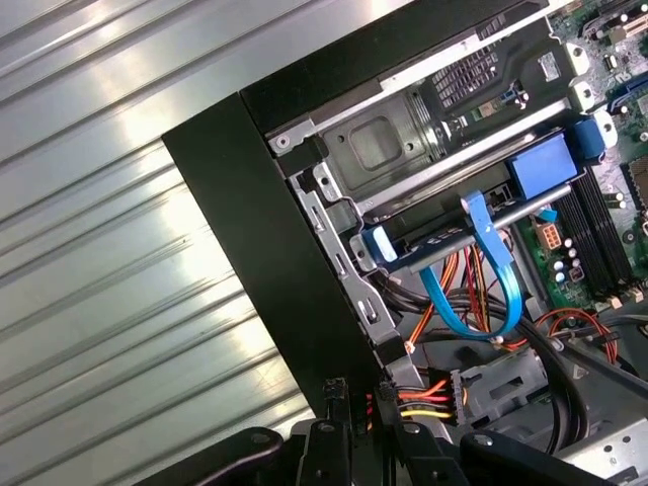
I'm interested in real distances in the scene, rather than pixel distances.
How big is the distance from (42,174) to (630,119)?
480mm

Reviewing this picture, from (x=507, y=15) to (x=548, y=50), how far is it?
0.037 meters

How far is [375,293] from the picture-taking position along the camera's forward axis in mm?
173

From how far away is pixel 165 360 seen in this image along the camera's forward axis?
0.344m

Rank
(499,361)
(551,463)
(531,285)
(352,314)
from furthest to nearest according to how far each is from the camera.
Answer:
1. (531,285)
2. (499,361)
3. (352,314)
4. (551,463)

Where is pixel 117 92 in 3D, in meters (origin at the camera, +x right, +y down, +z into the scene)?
(-0.163, -0.123, 0.314)

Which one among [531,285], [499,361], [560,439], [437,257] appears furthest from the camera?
[531,285]

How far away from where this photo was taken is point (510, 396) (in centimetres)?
29.9

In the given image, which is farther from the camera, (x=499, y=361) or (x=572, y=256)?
(x=572, y=256)

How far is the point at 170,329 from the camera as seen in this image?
0.340 meters

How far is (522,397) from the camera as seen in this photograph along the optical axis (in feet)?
1.154

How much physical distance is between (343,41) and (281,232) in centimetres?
7.8

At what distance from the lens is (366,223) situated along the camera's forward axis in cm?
18.9

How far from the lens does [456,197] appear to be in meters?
0.186

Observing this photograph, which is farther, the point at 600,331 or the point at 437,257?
the point at 600,331

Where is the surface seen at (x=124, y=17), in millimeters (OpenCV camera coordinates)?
(-155, -179, 307)

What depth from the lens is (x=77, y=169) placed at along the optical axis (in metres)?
0.320

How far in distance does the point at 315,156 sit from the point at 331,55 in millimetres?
39

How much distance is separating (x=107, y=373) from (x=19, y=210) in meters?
0.152

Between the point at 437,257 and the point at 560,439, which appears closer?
the point at 437,257

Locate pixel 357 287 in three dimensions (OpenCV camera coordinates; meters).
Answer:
(0.015, 0.017, 0.173)

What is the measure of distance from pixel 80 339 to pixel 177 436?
0.391ft

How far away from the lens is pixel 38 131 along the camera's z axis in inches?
12.38
